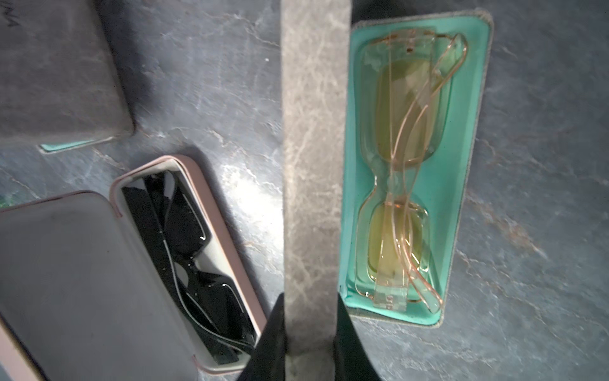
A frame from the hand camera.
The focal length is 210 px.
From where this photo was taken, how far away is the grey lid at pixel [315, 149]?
Its depth is about 2.2 in.
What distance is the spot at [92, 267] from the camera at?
That's 5.0 in.
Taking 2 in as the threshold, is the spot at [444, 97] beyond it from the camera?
yes
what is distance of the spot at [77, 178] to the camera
Roughly 6.7 in.
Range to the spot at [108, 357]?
Around 4.9 in.
